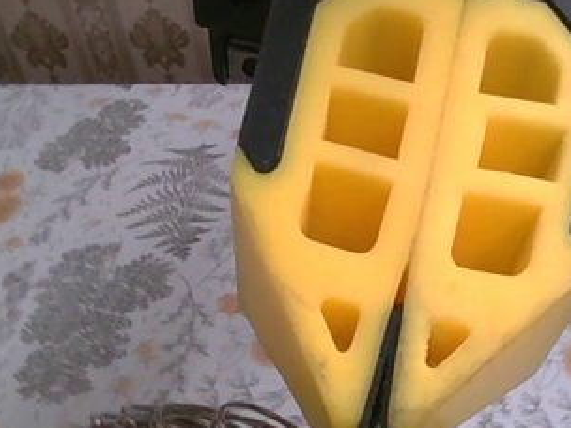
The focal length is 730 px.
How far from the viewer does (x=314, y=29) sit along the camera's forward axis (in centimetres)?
10.2

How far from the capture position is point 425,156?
94 mm

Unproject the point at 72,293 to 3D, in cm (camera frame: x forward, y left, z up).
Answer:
(55.4, 15.6, -6.0)

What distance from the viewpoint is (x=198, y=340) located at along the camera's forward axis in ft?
1.642

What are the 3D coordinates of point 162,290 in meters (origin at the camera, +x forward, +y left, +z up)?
(0.545, 0.089, -0.056)

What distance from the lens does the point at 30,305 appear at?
55.1cm

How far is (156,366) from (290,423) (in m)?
0.106

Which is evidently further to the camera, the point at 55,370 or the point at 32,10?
the point at 32,10

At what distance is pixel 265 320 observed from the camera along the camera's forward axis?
10.1 centimetres

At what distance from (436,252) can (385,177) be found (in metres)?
0.012

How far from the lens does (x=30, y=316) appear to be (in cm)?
54.2

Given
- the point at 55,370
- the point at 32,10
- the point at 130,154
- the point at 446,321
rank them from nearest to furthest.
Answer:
1. the point at 446,321
2. the point at 55,370
3. the point at 130,154
4. the point at 32,10

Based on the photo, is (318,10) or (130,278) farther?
(130,278)

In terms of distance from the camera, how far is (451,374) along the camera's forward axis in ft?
0.280

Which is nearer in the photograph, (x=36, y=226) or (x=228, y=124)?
(x=36, y=226)

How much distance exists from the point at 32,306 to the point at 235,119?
271 mm

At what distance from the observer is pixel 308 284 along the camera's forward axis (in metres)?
0.090

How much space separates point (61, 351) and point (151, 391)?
79mm

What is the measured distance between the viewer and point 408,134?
95 mm

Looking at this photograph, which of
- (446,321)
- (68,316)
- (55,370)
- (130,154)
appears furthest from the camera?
(130,154)

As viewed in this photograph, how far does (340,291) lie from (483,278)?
0.058 ft

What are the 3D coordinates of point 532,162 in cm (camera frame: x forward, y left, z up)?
(9.9, -3.4, 0.7)
